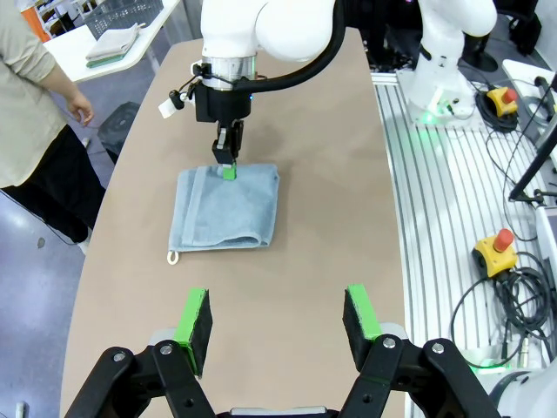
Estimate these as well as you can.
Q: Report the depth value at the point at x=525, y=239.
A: Depth: 59.7 centimeters.
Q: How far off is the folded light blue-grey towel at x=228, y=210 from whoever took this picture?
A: The camera is 56.0 centimeters from the folded light blue-grey towel at x=228, y=210.
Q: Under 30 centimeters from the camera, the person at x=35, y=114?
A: No.
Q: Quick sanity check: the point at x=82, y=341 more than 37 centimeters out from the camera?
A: Yes.
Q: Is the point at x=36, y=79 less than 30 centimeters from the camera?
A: No.
